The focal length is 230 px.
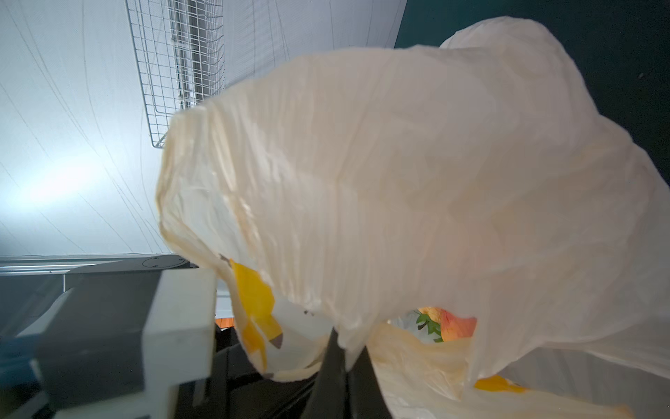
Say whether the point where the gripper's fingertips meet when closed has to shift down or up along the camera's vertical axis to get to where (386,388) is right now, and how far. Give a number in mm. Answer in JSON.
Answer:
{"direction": "down", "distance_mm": 43}

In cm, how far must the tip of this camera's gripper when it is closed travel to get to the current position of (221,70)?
54.6

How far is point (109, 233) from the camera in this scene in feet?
2.158

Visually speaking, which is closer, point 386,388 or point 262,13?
point 386,388

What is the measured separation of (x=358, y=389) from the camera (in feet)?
0.213

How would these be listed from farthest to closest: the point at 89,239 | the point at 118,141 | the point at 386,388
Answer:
the point at 89,239
the point at 118,141
the point at 386,388

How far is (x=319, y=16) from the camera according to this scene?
46.6 cm

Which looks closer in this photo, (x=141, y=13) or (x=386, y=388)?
(x=386, y=388)

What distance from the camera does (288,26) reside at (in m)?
0.467

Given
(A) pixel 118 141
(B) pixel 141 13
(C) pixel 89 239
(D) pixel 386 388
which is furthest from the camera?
(C) pixel 89 239

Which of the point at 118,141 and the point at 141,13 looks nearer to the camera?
the point at 141,13

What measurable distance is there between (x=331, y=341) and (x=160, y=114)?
597 millimetres

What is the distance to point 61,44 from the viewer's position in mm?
407

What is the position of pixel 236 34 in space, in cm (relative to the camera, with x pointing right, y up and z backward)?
(-19.4, 31.3, -45.5)

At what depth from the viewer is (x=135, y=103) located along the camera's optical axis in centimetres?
48.9

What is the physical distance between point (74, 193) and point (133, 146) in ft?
0.658

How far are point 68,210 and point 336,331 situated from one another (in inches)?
33.13

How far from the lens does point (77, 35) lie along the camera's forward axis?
0.405m

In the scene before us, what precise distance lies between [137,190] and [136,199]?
32 mm

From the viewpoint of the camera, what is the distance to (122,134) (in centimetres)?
51.8

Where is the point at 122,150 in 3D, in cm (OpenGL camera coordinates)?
(-49.0, 12.0, -53.7)

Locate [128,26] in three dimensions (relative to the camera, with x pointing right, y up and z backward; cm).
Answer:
(-36.6, 29.8, -41.3)

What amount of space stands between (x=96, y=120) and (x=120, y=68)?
0.129m

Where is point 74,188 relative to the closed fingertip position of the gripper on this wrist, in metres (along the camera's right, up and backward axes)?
(-0.627, 0.093, -0.466)

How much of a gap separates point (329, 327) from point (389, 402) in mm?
60

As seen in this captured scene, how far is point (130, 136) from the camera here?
0.524 meters
